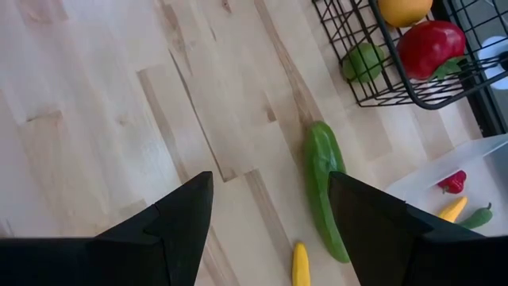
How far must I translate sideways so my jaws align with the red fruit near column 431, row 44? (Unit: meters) Right by 0.191 meters
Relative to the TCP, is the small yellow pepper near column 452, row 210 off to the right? Yes
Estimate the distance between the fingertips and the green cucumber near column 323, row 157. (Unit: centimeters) 18.9 centimeters
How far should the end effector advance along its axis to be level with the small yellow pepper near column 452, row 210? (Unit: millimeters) 181 millimeters
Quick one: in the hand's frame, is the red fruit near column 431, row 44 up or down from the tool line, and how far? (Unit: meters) Up by 0.056 meters
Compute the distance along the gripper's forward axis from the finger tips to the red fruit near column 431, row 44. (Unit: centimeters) 21.0 centimeters
